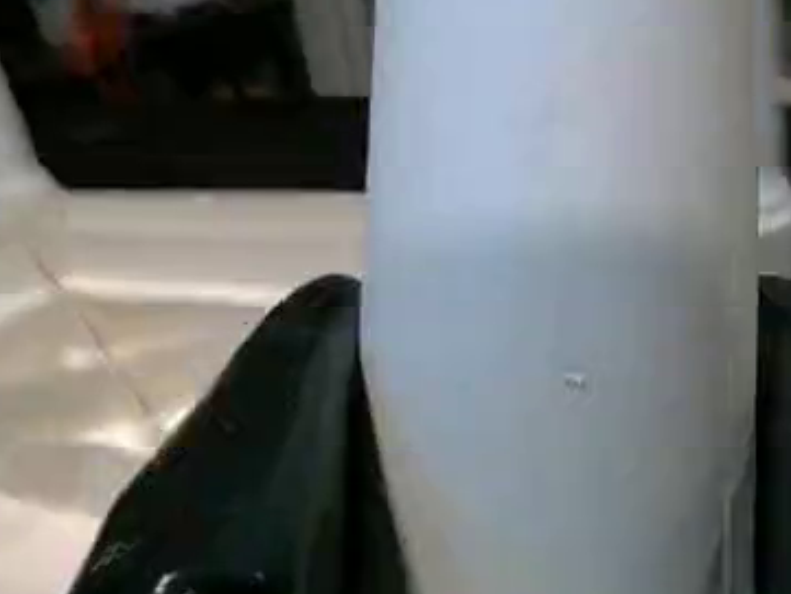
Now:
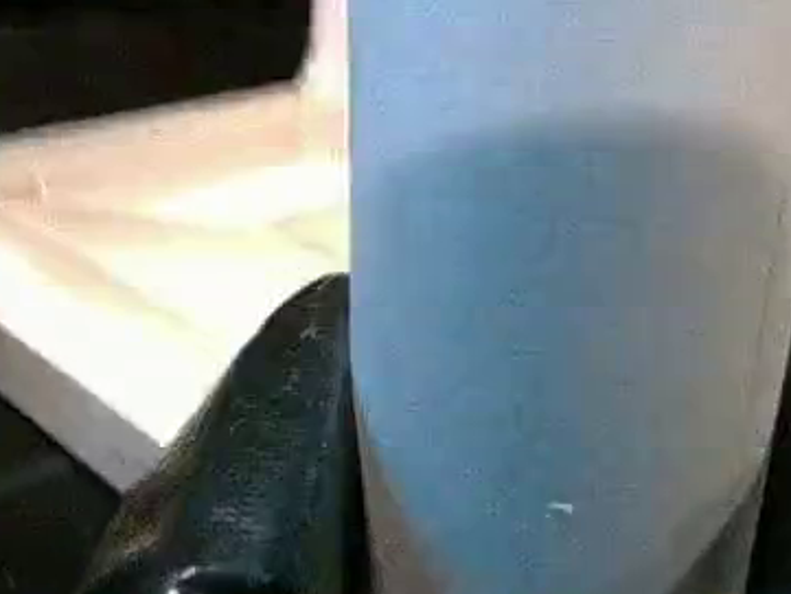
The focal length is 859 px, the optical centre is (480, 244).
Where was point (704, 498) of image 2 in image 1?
on the gripper
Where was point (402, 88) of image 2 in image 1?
moved
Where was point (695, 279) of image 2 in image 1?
moved
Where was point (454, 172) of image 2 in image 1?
moved
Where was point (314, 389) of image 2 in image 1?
on the gripper
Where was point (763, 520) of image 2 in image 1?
on the gripper
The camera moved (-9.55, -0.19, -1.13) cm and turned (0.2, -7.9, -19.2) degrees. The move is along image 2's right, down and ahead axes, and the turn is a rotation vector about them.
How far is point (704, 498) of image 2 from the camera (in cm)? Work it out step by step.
Match in image 1: it moves with the camera, so can't triangulate
Depth by eye ≈ 7.2 cm
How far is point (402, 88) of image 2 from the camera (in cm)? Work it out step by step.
Match in image 1: it moved, so can't triangulate
Depth by eye ≈ 6.4 cm
